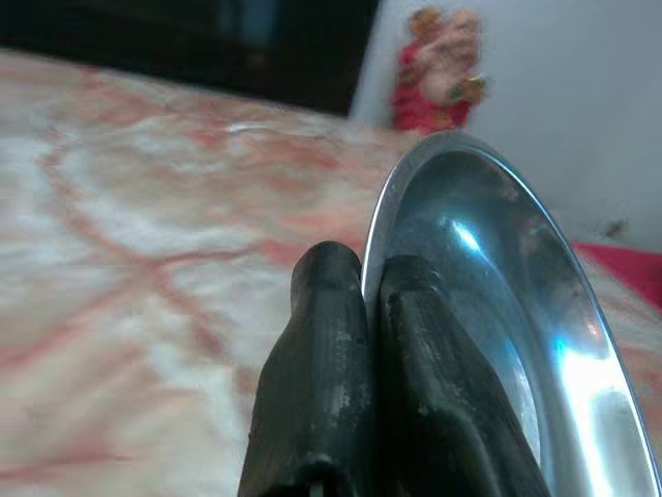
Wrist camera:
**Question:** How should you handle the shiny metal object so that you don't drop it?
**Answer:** Keep a firm grip on its thin rim and move slowly, since smooth metal can slip or swing.

**Question:** Tell me the distance from the viewpoint to the point at 458,227. In centimetres, please.
**Answer:** Looks like 17.6 cm.

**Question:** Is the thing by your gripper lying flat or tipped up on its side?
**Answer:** It is tipped up at a steep angle.

**Question:** Checking: how far is the point at 43,204 from my camera right now (centimetres)?
**Answer:** About 33.7 cm.

**Question:** Less than 90 cm between the lens and the point at 639,358? Return a boolean.
**Answer:** True

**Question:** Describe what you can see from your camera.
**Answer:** My dark gripper fingers are at the rim of a shiny metal dish, above a surface with a blurry red, pink and white pattern. In the background there is a small figurine in red and pink against a pale wall, and a large dark panel at the upper left.

**Question:** When you look at this photo, can you tell me which of the two, the steel bowl at 497,312 or the table at 125,238, is positioned farther away from the camera that took it?
**Answer:** The table is farther.

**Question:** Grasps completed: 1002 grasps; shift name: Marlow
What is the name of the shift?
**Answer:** It's Marlow.

